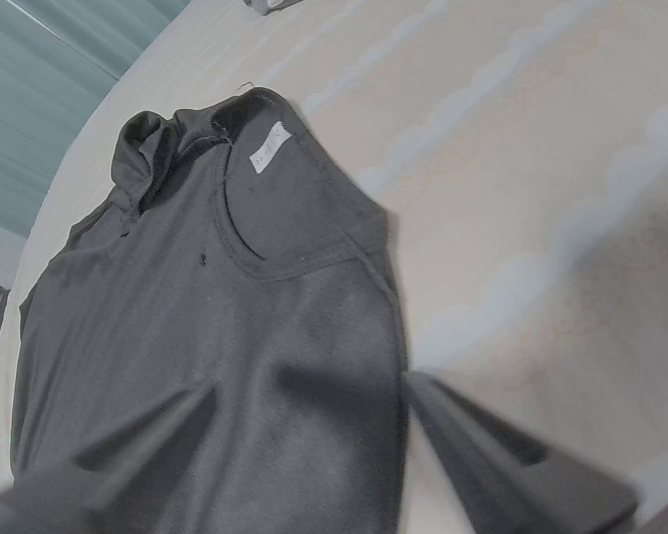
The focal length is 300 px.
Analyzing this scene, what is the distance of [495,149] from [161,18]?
1.633 m

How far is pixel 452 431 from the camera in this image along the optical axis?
6.9 cm

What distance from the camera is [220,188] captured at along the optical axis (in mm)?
181

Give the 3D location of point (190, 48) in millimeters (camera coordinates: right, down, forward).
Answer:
(-243, -373, 399)

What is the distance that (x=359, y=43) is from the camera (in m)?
0.167

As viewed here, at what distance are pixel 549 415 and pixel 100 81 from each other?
1885 mm

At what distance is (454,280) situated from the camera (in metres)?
0.101

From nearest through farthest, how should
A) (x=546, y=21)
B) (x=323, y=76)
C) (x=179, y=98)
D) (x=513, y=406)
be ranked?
(x=513, y=406) → (x=546, y=21) → (x=323, y=76) → (x=179, y=98)

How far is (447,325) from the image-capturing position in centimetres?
9.8

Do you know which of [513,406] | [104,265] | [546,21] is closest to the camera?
[513,406]

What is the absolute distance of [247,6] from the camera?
0.329 meters

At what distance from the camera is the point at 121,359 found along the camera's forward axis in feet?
0.595

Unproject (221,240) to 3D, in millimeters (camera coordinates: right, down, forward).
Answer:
(-64, -14, 164)

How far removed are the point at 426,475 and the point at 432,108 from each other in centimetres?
14.4

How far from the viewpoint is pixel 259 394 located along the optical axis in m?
0.120

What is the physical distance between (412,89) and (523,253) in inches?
3.81

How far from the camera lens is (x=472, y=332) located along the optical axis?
9.4 centimetres

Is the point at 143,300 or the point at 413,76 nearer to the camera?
the point at 413,76

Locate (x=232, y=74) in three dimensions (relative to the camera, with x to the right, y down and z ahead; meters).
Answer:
(-0.097, -0.186, 0.247)

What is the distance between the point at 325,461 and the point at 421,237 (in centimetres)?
8.7

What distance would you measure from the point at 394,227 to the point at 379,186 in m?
0.022

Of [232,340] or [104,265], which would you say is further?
[104,265]

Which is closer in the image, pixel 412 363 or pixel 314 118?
pixel 412 363
